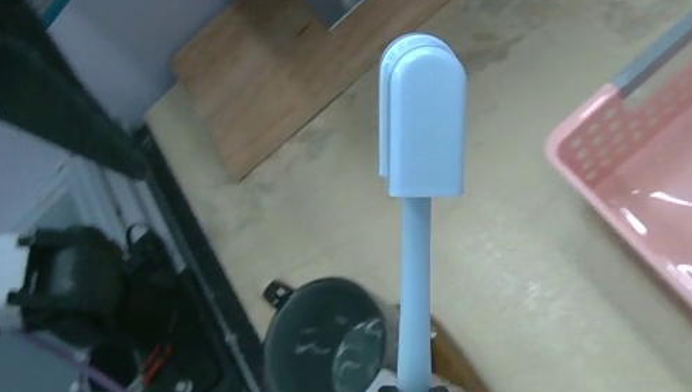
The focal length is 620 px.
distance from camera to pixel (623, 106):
40 centimetres
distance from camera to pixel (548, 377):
41 centimetres
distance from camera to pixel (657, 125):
43 centimetres
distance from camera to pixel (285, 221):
60 centimetres
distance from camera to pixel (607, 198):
44 centimetres
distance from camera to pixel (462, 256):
49 centimetres
